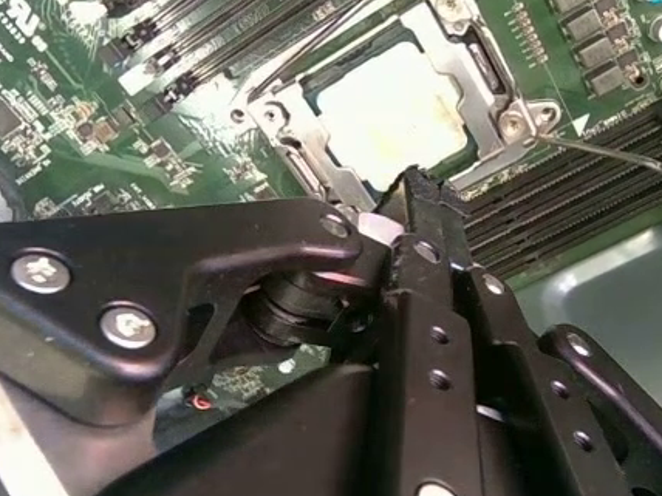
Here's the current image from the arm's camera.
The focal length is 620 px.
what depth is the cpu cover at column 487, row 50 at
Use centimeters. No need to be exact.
20

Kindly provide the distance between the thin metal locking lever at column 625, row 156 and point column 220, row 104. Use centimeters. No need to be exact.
15

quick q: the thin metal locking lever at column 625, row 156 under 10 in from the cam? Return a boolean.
True

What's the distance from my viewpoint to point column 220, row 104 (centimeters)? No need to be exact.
22

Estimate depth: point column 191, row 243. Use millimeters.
90

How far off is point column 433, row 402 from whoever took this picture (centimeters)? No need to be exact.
8

